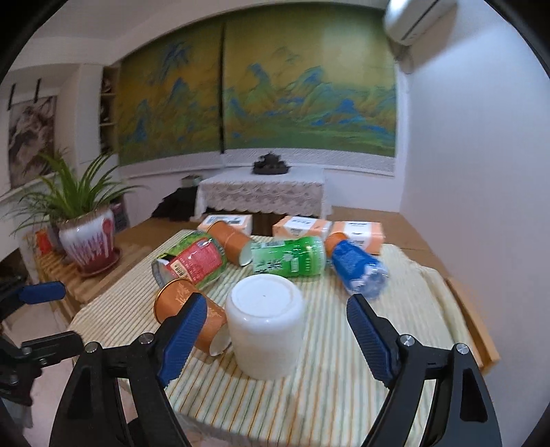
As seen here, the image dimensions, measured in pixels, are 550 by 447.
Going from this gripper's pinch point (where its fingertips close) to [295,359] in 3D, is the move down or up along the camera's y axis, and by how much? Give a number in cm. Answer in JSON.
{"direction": "down", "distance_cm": 8.9}

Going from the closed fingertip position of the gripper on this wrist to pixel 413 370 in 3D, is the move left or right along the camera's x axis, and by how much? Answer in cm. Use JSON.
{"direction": "right", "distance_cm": 4.7}

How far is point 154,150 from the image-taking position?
183.3 cm

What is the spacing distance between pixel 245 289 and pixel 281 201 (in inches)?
37.57

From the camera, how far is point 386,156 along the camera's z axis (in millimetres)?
1484

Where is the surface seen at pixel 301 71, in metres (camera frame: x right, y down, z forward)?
(0.207, -1.341, 1.308)

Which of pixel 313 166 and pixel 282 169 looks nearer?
pixel 282 169

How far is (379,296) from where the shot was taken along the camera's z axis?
11.68 inches

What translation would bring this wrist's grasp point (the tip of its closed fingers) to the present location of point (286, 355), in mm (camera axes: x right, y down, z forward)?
(8, 72, 45)

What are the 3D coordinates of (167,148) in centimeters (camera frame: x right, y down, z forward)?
(-109.7, -89.7, 180.0)

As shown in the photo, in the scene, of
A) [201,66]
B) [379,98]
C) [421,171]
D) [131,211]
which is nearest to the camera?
[421,171]

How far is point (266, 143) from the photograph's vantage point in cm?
165.2

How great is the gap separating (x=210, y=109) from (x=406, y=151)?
172.8 centimetres

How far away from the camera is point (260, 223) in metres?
1.22

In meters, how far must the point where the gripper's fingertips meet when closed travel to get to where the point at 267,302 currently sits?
0.05

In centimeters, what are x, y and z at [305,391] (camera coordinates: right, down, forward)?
(3.0, 15.6, 17.3)

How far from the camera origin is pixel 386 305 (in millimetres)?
279

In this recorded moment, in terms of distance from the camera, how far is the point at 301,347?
0.748 ft

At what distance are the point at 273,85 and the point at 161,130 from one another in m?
1.20

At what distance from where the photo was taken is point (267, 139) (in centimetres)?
163.4

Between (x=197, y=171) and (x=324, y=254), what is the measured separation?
185.5cm

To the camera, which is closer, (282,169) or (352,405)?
(352,405)

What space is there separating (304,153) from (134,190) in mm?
2000

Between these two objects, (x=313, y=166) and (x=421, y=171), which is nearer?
(x=421, y=171)

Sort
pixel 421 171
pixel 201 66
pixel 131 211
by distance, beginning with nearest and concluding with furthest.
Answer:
pixel 421 171 < pixel 201 66 < pixel 131 211

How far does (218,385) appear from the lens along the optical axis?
177 millimetres

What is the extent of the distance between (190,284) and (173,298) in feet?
0.12
